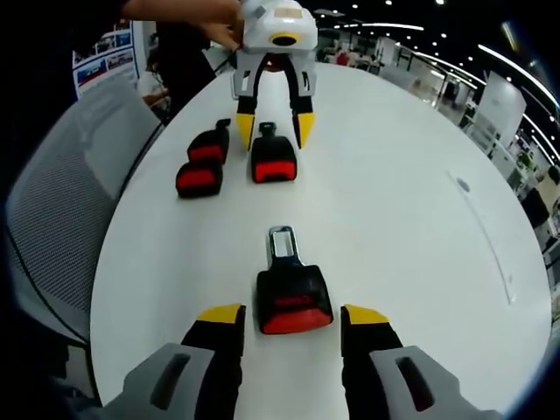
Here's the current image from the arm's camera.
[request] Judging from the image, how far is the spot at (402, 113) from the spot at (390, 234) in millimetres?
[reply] That's roughly 512 mm.
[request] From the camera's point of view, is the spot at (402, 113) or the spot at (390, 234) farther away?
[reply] That's the spot at (402, 113).
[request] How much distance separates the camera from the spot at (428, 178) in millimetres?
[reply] I'd estimate 243 mm.
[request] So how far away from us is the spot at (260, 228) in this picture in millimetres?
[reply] Looks like 176 mm.
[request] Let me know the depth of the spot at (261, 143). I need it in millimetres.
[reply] I'd estimate 213 mm.
